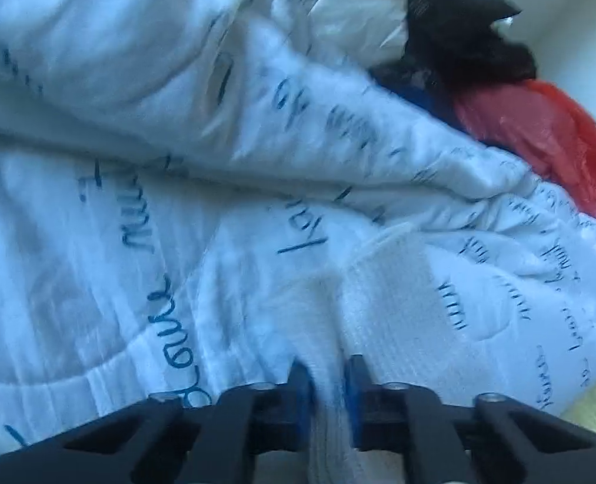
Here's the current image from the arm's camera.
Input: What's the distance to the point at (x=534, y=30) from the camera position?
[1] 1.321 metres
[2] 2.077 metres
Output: 2
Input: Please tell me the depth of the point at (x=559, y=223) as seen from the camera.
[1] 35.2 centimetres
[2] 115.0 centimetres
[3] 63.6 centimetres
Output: 1
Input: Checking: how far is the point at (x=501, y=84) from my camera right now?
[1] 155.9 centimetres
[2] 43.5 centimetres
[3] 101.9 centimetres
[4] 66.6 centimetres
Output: 4
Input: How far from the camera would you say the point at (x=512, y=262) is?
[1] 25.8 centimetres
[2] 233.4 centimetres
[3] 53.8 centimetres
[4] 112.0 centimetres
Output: 1
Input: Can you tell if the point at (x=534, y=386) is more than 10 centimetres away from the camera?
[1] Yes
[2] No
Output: 1
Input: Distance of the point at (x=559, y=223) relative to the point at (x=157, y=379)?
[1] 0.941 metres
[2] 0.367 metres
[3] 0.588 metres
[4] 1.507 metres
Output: 2
